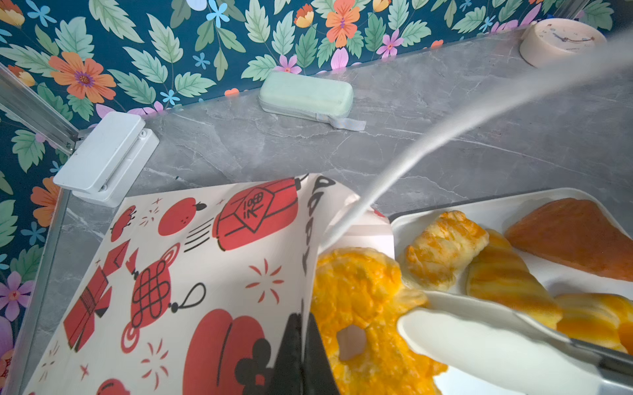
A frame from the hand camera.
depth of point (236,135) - 16.3 inches
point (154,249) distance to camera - 7.4 inches
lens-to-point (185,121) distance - 17.2 inches
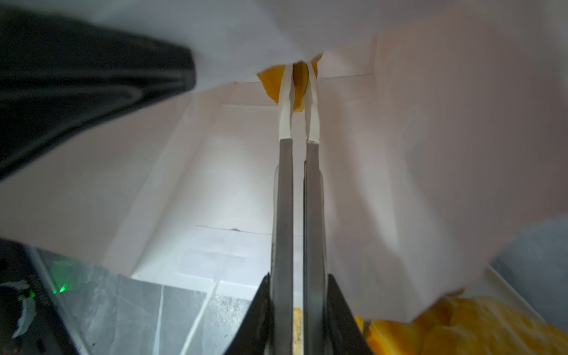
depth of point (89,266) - 9.8 inches
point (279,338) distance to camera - 2.5 inches
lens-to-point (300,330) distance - 2.7 inches
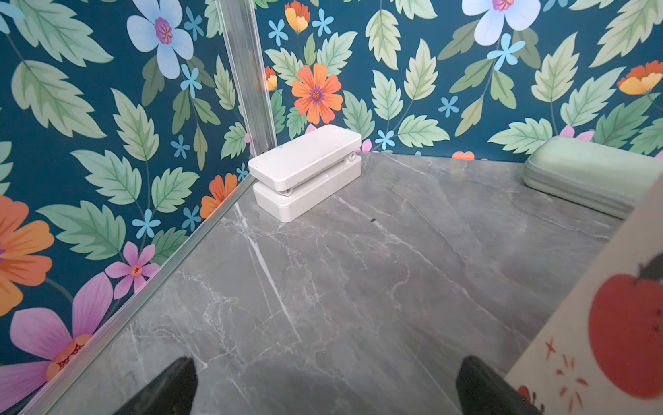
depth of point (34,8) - 8.5 inches
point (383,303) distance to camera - 8.7 inches
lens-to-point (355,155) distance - 14.1 inches
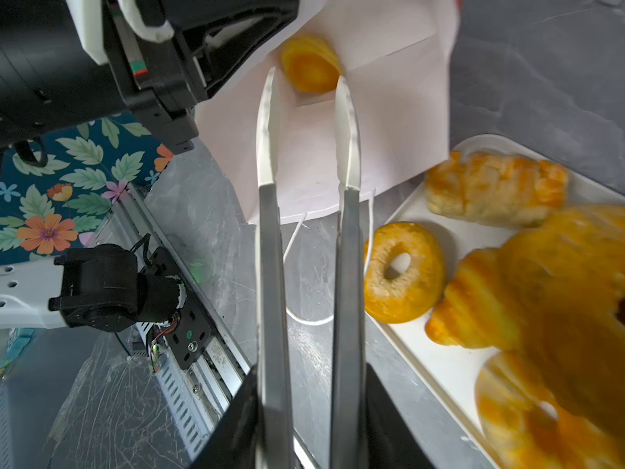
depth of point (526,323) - 6.7 inches
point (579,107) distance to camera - 10.3 inches
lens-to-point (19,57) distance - 4.4 inches
